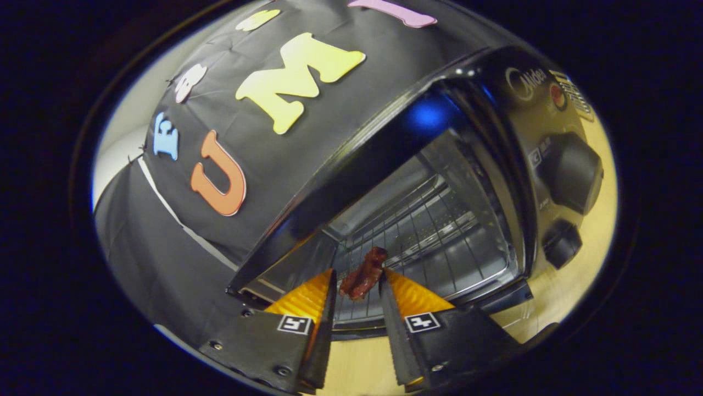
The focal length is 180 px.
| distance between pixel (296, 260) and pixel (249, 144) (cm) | 44.2 |
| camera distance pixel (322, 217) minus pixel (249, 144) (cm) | -38.2 |
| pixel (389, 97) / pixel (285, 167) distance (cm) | 36.4 |
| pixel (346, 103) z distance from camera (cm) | 39.1 |
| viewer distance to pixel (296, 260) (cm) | 25.8 |
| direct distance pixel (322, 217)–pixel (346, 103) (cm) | 42.8 |
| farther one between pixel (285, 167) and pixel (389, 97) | pixel (285, 167) |
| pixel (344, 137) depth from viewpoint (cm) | 43.1 |
